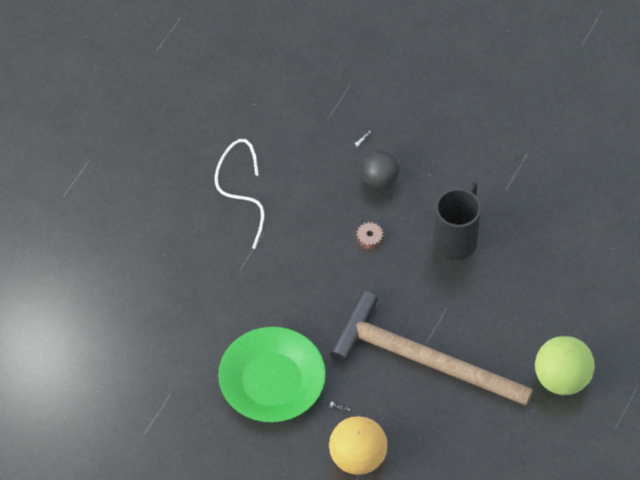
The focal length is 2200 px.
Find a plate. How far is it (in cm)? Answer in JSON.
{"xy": [271, 374], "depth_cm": 316.1}
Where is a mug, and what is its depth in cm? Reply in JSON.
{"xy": [457, 223], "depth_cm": 328.8}
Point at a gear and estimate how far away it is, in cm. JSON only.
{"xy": [365, 237], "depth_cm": 326.5}
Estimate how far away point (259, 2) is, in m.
3.507
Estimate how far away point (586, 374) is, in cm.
309.7
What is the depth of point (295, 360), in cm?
317.1
